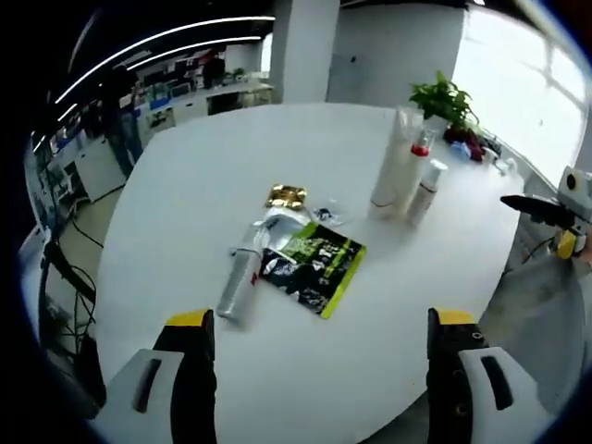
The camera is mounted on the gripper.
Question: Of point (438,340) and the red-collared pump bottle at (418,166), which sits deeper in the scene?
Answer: the red-collared pump bottle at (418,166)

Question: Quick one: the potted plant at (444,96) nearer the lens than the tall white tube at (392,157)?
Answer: no

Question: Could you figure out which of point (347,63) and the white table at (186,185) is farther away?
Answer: point (347,63)

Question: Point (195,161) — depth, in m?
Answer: 0.418 meters

